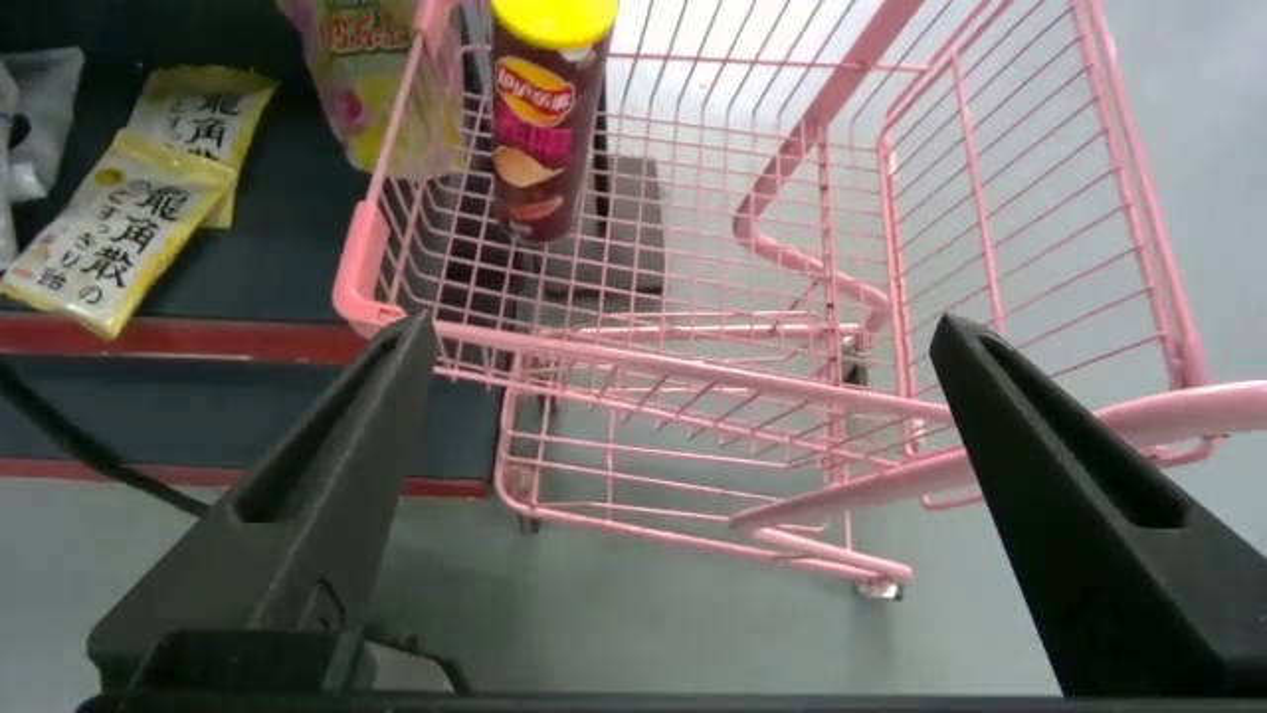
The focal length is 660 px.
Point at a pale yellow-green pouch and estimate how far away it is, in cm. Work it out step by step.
Position in the image: (86, 270)
Endpoints: (55, 311), (178, 151)
Span in pixels = sqrt((178 - 55)**2 + (311 - 151)**2) = 202 px
Physical span ~ 18.3 cm
Distance = focal length * physical span / span in pixels = 660 * 18.3 / 202 = 59.8 cm
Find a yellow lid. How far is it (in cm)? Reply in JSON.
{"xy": [547, 30], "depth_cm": 34.0}
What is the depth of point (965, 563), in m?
1.007
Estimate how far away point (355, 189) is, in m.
0.647
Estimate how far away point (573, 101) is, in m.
0.381
